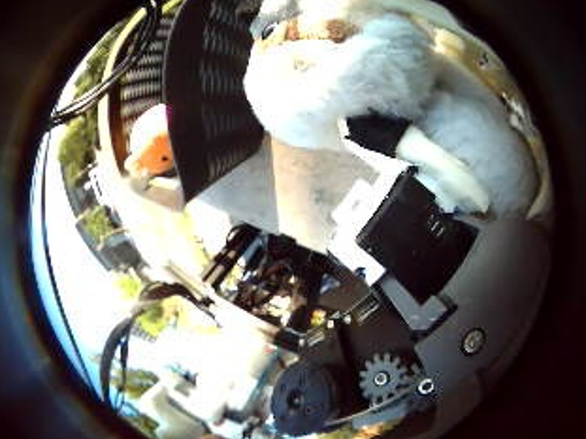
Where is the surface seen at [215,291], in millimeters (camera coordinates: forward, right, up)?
(310, -193, -181)

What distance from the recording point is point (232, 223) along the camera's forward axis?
1251mm

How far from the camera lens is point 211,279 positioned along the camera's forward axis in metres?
0.303

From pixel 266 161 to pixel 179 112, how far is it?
157 mm

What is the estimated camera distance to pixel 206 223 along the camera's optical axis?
146.3cm

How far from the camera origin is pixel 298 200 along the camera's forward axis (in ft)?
0.794

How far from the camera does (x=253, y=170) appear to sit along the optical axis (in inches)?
9.19

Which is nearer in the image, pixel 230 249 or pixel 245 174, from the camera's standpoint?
pixel 245 174

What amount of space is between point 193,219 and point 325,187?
6.089 feet

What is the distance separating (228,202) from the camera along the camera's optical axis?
0.311 metres

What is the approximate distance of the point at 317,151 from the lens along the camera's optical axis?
17.9cm

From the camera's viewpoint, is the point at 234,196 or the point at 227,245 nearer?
the point at 234,196

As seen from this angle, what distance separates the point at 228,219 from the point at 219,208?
3.185ft

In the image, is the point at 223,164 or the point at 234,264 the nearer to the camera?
the point at 223,164

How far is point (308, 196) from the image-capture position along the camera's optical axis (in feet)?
0.758

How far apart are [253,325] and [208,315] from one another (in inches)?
4.67

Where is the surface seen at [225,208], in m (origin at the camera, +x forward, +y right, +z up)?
(0.332, -0.167, 0.027)
